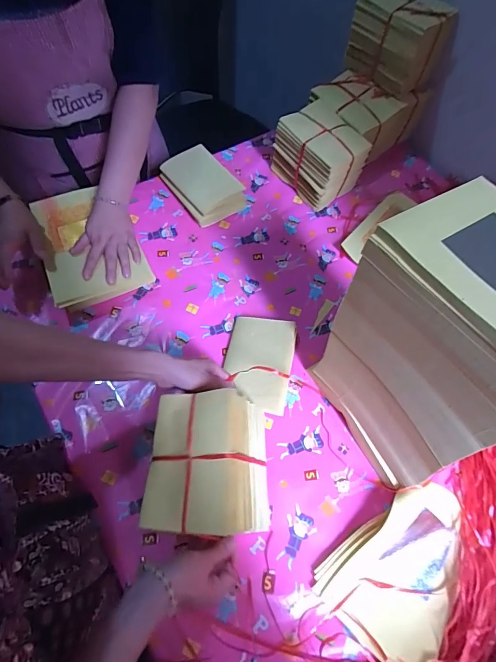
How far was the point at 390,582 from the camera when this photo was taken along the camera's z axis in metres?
0.54

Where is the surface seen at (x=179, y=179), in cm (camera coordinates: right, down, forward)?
(-14.2, -31.3, 77.0)

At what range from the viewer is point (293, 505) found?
59.1cm

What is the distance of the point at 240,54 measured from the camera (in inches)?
49.18

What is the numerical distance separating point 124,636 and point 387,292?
1.427 ft

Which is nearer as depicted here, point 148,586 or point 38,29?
point 148,586

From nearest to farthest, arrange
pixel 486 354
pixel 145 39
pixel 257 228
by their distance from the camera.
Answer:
pixel 486 354 → pixel 257 228 → pixel 145 39

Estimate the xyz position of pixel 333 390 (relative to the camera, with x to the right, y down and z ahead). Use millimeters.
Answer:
(141, 99, 622)

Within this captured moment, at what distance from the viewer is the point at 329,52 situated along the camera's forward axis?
127.2 centimetres

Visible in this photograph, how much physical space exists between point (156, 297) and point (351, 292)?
0.40m

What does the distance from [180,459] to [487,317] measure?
0.37 meters

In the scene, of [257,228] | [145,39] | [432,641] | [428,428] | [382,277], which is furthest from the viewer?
[145,39]

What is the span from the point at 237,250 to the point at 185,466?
1.488 ft

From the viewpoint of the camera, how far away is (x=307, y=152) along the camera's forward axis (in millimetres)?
741

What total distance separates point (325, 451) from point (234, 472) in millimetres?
229

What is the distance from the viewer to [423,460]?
1.666ft

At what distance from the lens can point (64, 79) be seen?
61.3cm

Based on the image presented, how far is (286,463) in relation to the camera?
614 mm

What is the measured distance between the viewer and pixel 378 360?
47.9cm

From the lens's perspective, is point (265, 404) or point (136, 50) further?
point (136, 50)

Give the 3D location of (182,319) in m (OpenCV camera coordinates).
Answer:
(-0.122, -0.021, 0.699)

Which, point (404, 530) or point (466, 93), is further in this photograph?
point (466, 93)

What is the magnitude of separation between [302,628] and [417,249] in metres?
0.51
